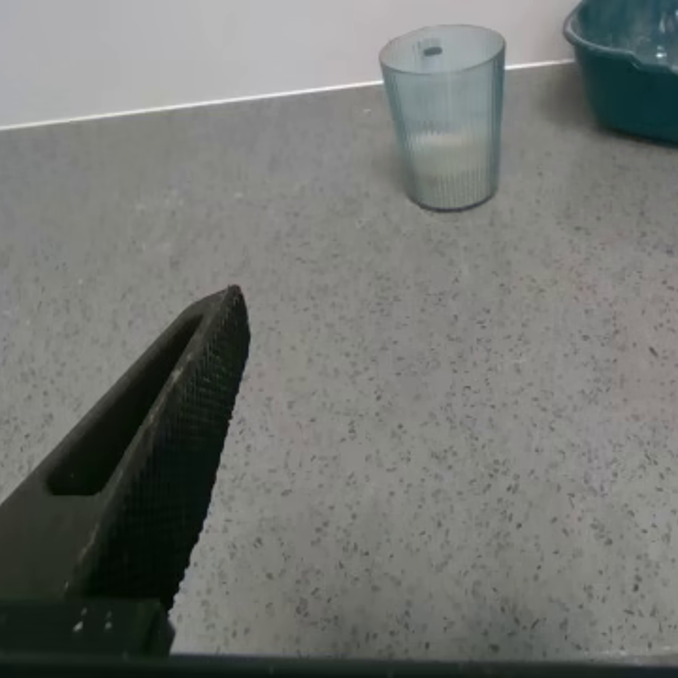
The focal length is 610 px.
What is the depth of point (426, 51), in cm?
45.9
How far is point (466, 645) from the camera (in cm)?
24.3
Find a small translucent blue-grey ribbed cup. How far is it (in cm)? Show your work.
Location: (462, 157)
Edge pixels: (392, 117), (500, 117)
Apparent size = 500 - 392 = 108 px
Real size ≈ 7.3 cm
Distance from the camera = focal length × real size / apparent size = 610 × 7.3 / 108 = 41.2 cm
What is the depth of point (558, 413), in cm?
31.8
